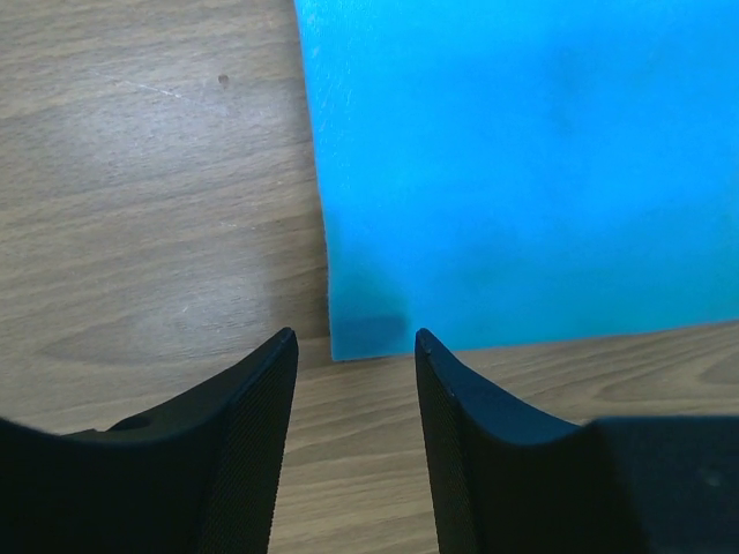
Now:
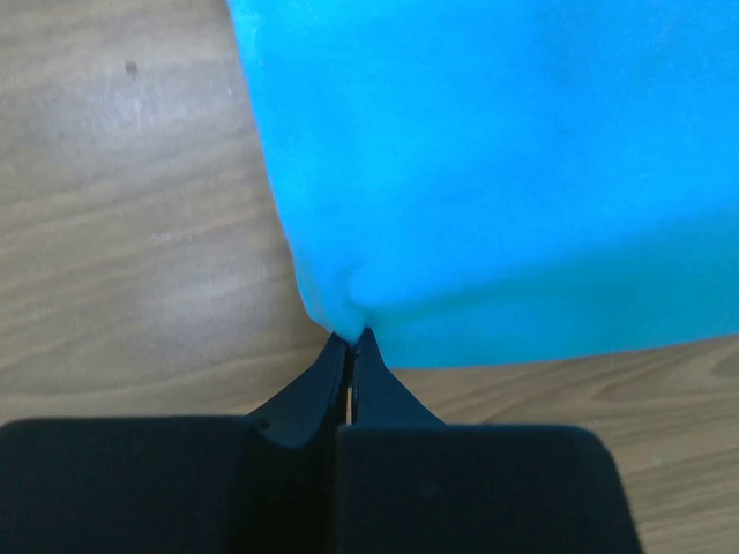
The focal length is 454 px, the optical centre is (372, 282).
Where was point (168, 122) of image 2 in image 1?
[247, 127]
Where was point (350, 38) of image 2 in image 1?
[409, 68]
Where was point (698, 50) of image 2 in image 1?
[692, 97]
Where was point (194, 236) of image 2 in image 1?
[257, 226]
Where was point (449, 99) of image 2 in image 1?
[487, 124]
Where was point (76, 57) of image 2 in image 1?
[179, 67]
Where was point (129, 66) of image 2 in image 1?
[222, 78]
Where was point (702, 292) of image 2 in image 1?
[692, 303]
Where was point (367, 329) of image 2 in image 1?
moved
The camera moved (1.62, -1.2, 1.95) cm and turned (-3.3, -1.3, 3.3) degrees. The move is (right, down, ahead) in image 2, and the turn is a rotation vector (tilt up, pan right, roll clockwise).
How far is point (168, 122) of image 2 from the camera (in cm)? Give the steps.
Match in image 1: (247, 127)
Lens distortion: small
Corrected for the turn = (247, 127) rotated by (3.3, 1.3, -3.3) degrees = (246, 106)
Disparity in x = 246 - 168 = 78 px
Pixels from centre = 246 - 372 = -126 px
Depth = (focal length * move right - pixels from centre * move ahead) / disparity = (454 * 1.62 - (-126) * 1.95) / 78 = (735.48 - (-245.7)) / 78 = 981.18 / 78 = 12.6 cm
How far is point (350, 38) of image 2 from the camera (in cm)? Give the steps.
Match in image 1: (409, 68)
Lens distortion: small
Corrected for the turn = (409, 68) rotated by (3.3, 1.3, -3.3) degrees = (407, 33)
Disparity in x = 407 - 350 = 57 px
Pixels from centre = 407 - 372 = 35 px
Depth = (focal length * move right - pixels from centre * move ahead) / disparity = (454 * 1.62 - 35 * 1.95) / 57 = (735.48 - 68.25) / 57 = 667.23 / 57 = 11.7 cm
